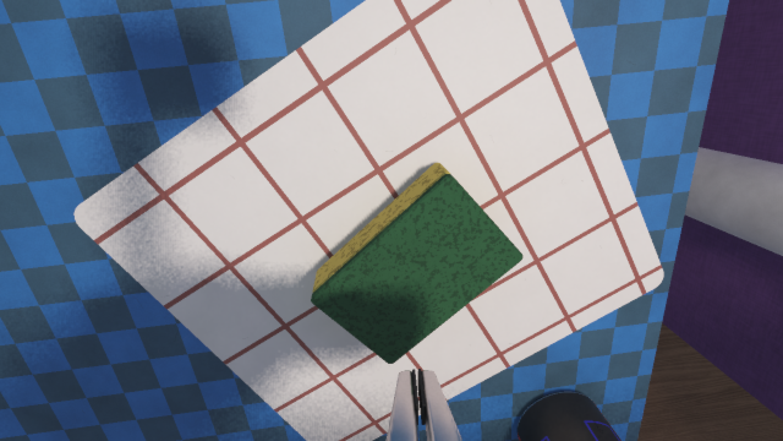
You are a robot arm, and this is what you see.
fingertip move to the spot at (x=290, y=408): left by 0.081m / down by 0.128m / forward by 0.104m
the spot at (x=470, y=135) L/R of the jaws: right
nearest fingertip candidate the spot at (x=385, y=206) vs the sponge: the sponge
forward gap from fingertips along the gripper's pointing direction to the spot at (x=470, y=135): 0.113m
the spot at (x=470, y=135) vertical offset from gripper line, gripper frame: up by 0.067m
